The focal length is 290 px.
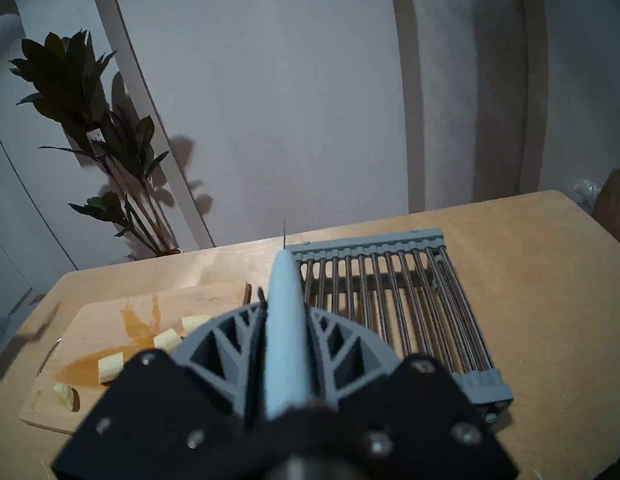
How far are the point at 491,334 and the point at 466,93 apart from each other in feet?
5.132

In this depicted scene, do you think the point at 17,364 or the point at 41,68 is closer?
the point at 17,364

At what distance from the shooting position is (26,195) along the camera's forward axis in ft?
5.560

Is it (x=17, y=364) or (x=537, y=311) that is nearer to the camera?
(x=537, y=311)

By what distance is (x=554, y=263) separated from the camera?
1.290ft

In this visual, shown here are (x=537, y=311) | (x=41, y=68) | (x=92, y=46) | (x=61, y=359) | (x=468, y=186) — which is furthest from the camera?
(x=468, y=186)

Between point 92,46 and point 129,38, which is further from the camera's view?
point 129,38

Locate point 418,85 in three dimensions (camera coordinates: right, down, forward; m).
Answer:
(0.581, -0.807, 1.430)

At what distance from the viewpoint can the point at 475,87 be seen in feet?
4.666

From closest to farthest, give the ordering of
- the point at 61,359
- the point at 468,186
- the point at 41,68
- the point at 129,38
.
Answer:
1. the point at 61,359
2. the point at 41,68
3. the point at 129,38
4. the point at 468,186

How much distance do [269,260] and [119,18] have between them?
1.595 m

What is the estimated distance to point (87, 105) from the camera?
111.1 cm

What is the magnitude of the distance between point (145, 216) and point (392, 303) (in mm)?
1507

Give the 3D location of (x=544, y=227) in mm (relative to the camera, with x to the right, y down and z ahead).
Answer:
(405, -19, 458)

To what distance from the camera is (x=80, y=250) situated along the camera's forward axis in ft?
6.558

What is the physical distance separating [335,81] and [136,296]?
1208 mm

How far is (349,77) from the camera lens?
4.062 feet

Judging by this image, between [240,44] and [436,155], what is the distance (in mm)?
1242

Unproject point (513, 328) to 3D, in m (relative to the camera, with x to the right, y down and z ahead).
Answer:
(0.251, 0.110, 0.333)

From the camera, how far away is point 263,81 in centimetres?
140.0

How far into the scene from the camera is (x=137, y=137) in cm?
130.5

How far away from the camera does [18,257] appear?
1.833 m

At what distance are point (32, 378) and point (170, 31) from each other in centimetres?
158.5
